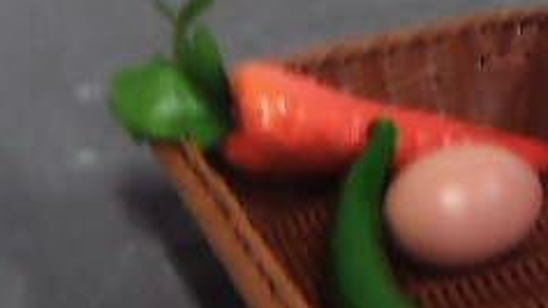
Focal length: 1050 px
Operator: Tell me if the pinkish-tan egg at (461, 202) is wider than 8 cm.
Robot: No.
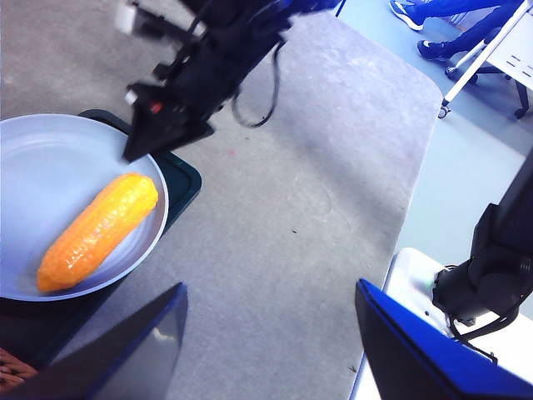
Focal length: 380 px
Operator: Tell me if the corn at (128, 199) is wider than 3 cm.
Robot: Yes.
